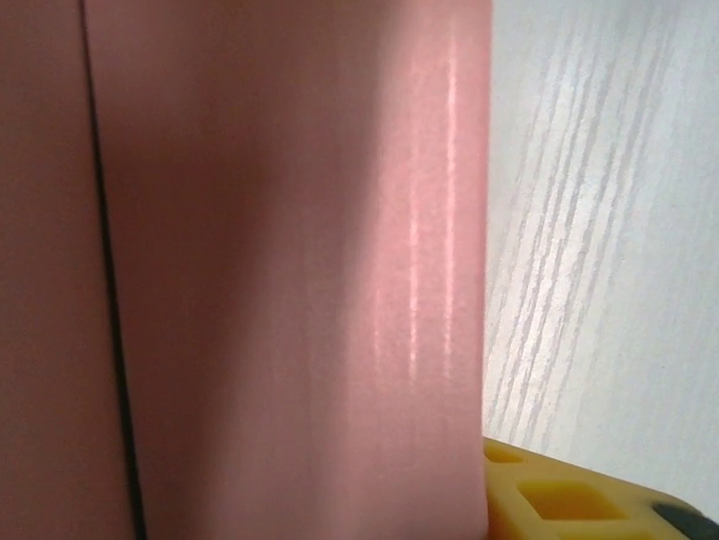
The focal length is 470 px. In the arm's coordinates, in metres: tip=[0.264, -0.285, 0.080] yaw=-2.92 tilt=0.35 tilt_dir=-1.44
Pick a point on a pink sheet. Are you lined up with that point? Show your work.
Pink sheet: pixel (294, 134)
Spot straight below the gripper: (339, 454)
Error right in the image ≈ -0.006 m
Error up in the image ≈ 0.055 m
Image right, in the arm's axes = (cos(yaw), sin(yaw)) = (cos(-2.92), sin(-2.92)) = (-0.976, -0.220)
Image up, in the arm's axes = (-sin(yaw), cos(yaw)) = (0.220, -0.976)
Move = error right · image right + error up · image up = -0.006 · (-0.976, -0.220) + 0.055 · (0.220, -0.976) = (0.018, -0.052) m
Target = tip + move = (0.264, -0.285) + (0.018, -0.052) = (0.282, -0.337) m
Distance to move = √(0.018² + (-0.052)²) = 0.055 m
Lined up (within 0.02 m)? 0.055 ≥ 0.02, so no
